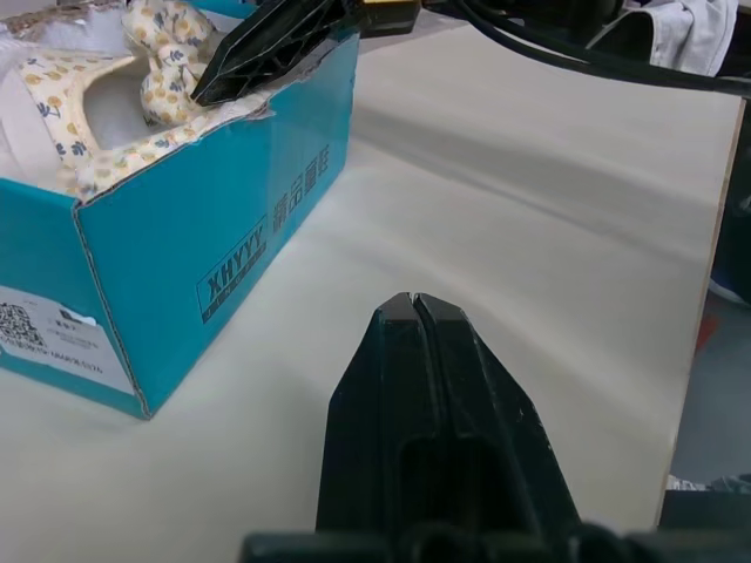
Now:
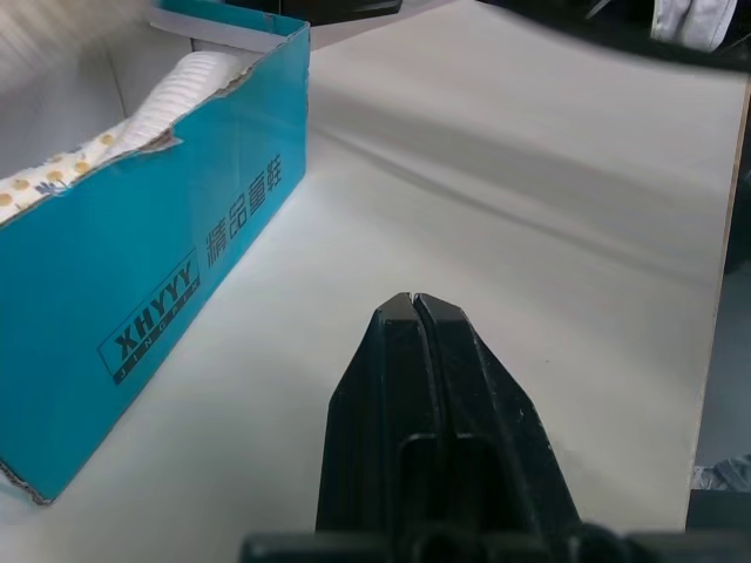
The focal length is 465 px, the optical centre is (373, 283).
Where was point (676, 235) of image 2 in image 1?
[673, 232]
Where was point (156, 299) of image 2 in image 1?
[237, 253]
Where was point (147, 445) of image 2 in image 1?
[225, 378]
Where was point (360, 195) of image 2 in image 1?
[392, 188]
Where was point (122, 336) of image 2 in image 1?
[212, 279]
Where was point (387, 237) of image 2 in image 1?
[418, 224]
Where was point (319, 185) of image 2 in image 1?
[355, 179]
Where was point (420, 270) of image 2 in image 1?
[448, 251]
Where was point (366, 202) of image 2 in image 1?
[398, 194]
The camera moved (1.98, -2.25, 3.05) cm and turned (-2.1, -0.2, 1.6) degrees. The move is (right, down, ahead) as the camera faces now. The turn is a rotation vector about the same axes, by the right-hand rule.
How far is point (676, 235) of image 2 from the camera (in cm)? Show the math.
In image 1: (673, 232)
Lens distortion: small
Corrected for the turn = (673, 232) rotated by (2.1, 0.2, -1.6) degrees = (675, 206)
Parallax in y = 206 - 235 = -29 px
Pixels from centre = 206 - 283 = -77 px
Depth = (focal length · move down - pixels from centre · move ahead) / parallax = (465 · (-2.25) - (-77) · 3.05) / (-29) = (-1046.25 - (-234.85)) / (-29) = -811.4 / (-29) = 28.0 cm
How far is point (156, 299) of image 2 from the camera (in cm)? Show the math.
In image 1: (237, 253)
Lens distortion: small
Corrected for the turn = (237, 253) rotated by (2.1, 0.2, -1.6) degrees = (237, 240)
Parallax in x = 237 - 156 = 81 px
Pixels from centre = 237 - 373 = -136 px
Depth = (focal length · move right - pixels from centre · move ahead) / parallax = (465 · 1.98 - (-136) · 3.05) / 81 = (920.7 - (-414.8)) / 81 = 1335.5 / 81 = 16.5 cm
